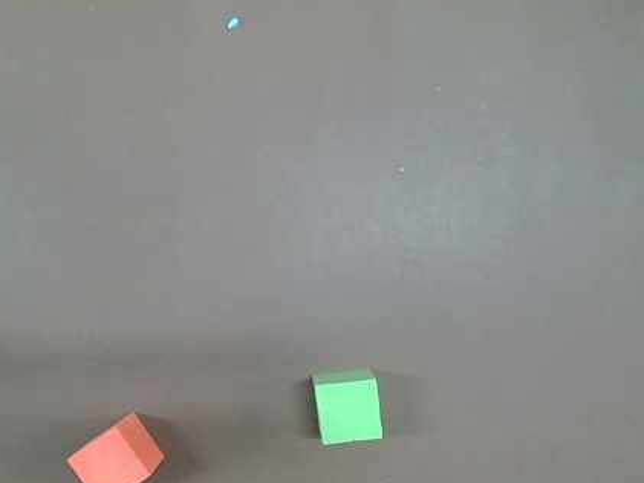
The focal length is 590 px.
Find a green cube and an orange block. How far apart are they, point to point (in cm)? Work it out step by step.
Green cube: pixel (348, 404), depth ~ 56.5 cm
Orange block: pixel (120, 459), depth ~ 58.0 cm
Gap across the image ~ 23.0 cm
Depth gap = 58.0 - 56.5 = 1.5 cm
Distance = sqrt(gap across the image**2 + depth gap**2) = sqrt(23.0**2 + 1.5**2) = 23.0 cm
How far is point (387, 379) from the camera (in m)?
0.623
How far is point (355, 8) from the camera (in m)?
0.580
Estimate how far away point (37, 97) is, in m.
0.593
